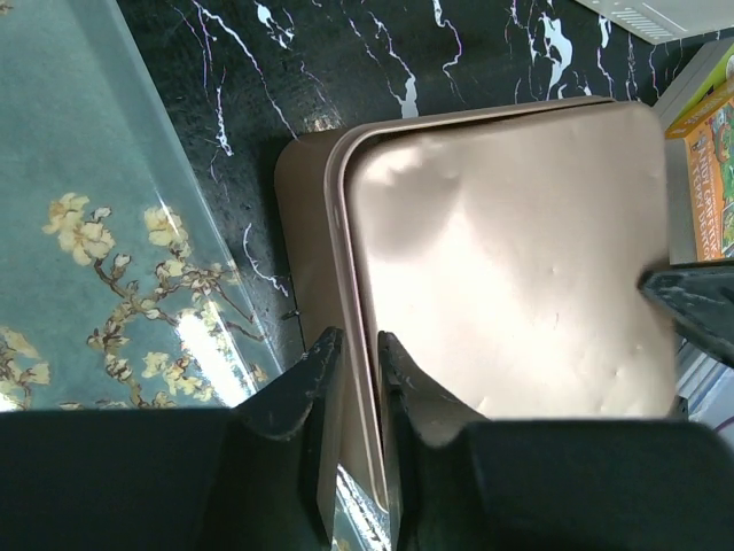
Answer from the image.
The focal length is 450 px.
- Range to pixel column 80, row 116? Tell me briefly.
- Its depth is about 15.6 centimetres.
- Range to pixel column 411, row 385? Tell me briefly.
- Its depth is about 9.4 centimetres.
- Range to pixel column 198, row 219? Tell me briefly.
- Its depth is about 17.9 centimetres.
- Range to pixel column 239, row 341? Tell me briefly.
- Its depth is about 20.3 centimetres.
